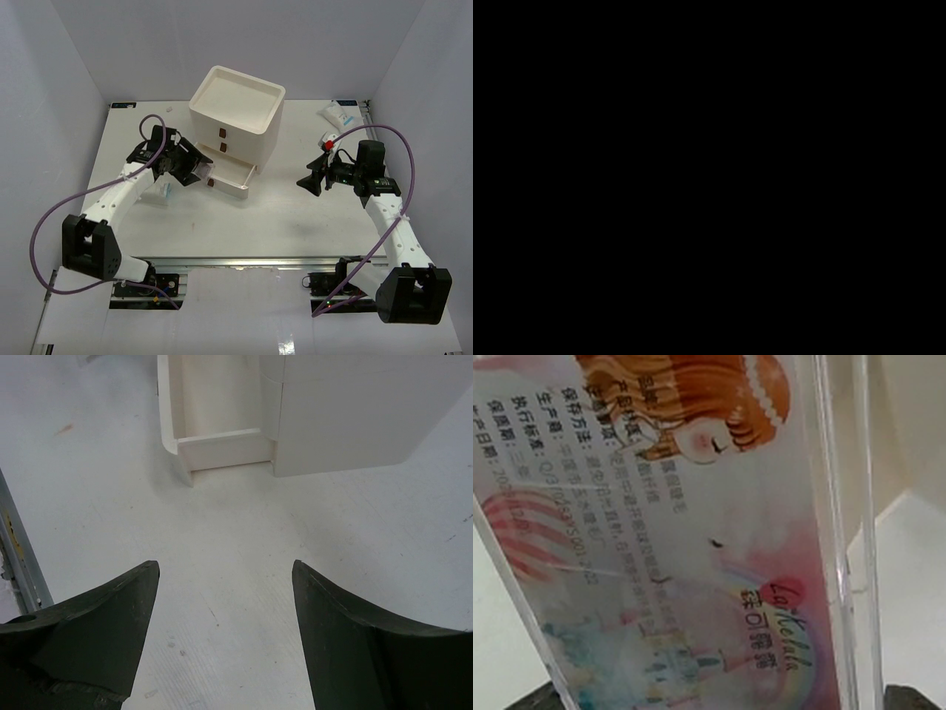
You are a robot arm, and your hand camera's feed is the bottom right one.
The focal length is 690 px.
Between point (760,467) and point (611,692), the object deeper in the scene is point (611,692).
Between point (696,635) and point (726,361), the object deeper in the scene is point (696,635).
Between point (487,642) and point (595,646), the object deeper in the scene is point (487,642).
